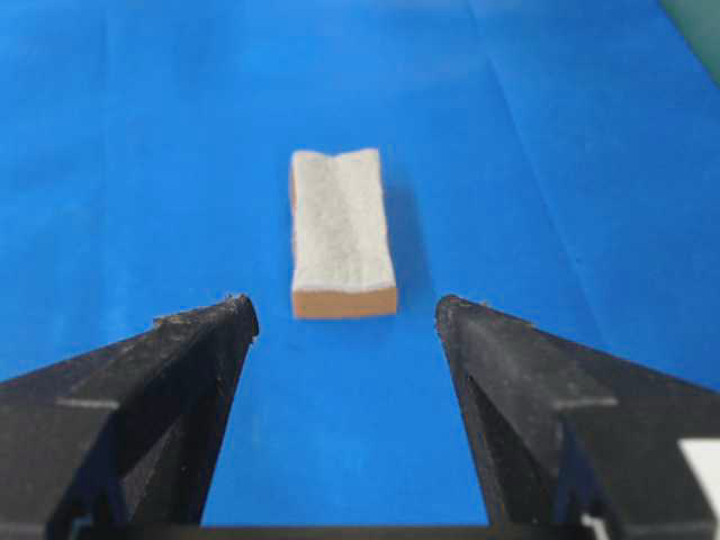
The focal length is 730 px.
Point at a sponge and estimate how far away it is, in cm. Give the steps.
Location: (343, 278)
Edges: (293, 234), (386, 232)
Size in the image = sqrt((386 - 293)**2 + (234 - 232)**2) = 93 px
Actual size ~ 5.2 cm
Distance = focal length * actual size / size in the image = 730 * 5.2 / 93 = 40.8 cm
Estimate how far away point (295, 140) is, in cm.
49.3
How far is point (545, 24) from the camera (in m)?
0.578
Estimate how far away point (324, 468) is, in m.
0.352
